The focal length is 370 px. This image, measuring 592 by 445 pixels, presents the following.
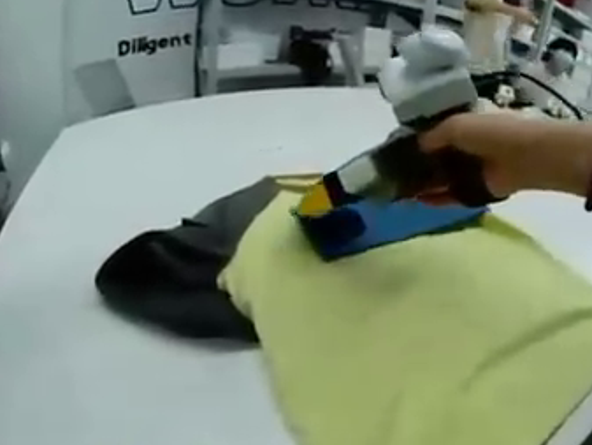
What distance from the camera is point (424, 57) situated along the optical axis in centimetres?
24.8

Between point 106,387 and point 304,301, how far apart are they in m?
0.173

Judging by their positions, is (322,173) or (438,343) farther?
(322,173)

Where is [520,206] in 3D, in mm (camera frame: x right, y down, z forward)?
(334, -36, 493)

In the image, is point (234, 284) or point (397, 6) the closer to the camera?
point (234, 284)

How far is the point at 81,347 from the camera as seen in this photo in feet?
0.860

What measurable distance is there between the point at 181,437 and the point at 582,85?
209.09 inches

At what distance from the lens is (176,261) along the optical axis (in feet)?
1.056

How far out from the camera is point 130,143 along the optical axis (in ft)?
2.370

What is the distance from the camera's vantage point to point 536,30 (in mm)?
2856

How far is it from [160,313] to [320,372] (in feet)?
0.448

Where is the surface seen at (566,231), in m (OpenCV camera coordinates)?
(0.384, -0.004, 0.438)

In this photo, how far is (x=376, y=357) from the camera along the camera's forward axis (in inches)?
9.81

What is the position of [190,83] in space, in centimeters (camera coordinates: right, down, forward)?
(-80.4, -102.3, 253.9)

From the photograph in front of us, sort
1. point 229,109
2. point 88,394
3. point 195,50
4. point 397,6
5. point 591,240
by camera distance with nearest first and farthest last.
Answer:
point 88,394, point 591,240, point 229,109, point 195,50, point 397,6

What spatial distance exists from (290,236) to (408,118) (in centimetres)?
17.9

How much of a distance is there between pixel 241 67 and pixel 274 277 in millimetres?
2042

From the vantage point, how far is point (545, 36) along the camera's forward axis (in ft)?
9.231

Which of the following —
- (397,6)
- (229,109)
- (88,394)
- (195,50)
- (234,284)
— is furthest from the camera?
(397,6)

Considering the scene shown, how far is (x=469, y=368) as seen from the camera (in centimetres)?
23.5

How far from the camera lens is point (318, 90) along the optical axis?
119.7cm

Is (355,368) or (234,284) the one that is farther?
(234,284)

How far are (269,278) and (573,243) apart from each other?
0.405 metres
